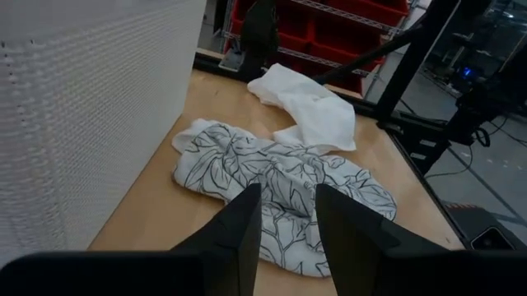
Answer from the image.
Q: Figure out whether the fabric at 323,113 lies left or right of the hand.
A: Right.
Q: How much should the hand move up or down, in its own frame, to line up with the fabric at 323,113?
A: Down by 5.1 cm.
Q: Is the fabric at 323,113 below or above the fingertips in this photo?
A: Above.
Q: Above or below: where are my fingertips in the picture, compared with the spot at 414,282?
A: Above.
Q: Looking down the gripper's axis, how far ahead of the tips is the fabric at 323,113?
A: 39.8 cm.
